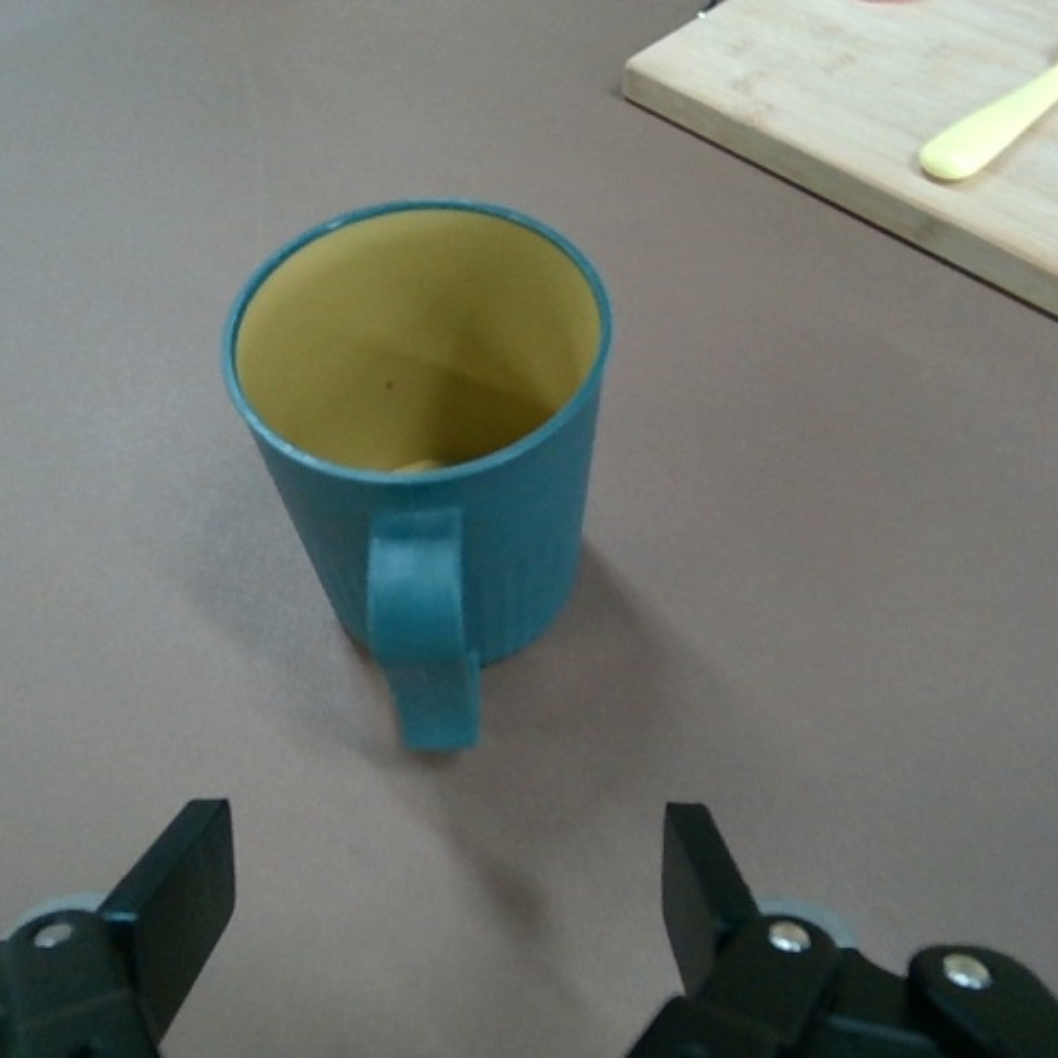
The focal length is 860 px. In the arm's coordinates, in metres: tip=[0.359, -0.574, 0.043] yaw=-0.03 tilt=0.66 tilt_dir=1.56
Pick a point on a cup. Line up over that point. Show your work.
Cup: at (417, 347)
Where the gripper would land: (463, 906)
Offset right in the image ≈ -0.010 m
Offset up in the image ≈ 0.132 m
Image right, in the arm's axes = (cos(yaw), sin(yaw)) = (cos(-0.03), sin(-0.03)) = (1.000, -0.030)
Image up, in the arm's axes = (-sin(yaw), cos(yaw)) = (0.030, 1.000)
Move = offset right · image right + offset up · image up = -0.010 · (1.000, -0.030) + 0.132 · (0.030, 1.000) = (-0.006, 0.132) m
Goal = tip + move = (0.359, -0.574) + (-0.006, 0.132) = (0.353, -0.442) m
Distance to move = √((-0.006)² + 0.132²) = 0.132 m
Lined up before moving (within 0.02 m)? 0.132 ≥ 0.02, so no
